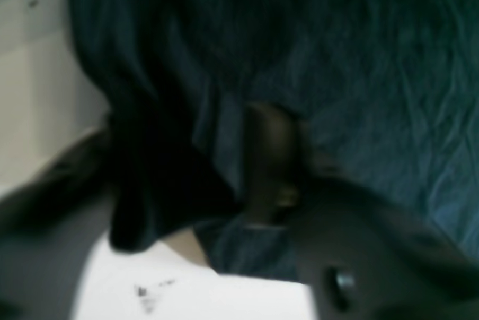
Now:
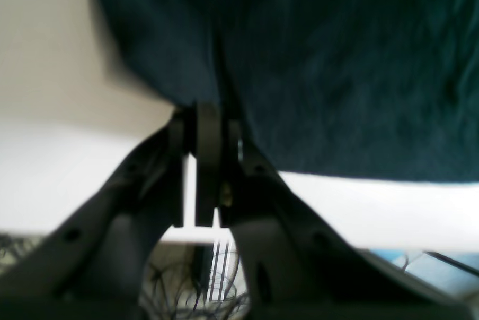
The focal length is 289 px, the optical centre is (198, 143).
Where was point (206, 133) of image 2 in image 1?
moved
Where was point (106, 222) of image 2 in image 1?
on the gripper
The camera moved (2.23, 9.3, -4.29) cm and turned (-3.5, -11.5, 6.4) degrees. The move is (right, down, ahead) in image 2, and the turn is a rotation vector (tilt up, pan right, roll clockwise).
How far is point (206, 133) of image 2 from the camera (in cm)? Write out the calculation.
Same point in image 1: it moved, so can't triangulate
Depth by eye ≈ 9.6 cm
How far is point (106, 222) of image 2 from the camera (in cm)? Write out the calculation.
Same point in image 1: it moves with the camera, so can't triangulate
Depth by eye ≈ 6.4 cm
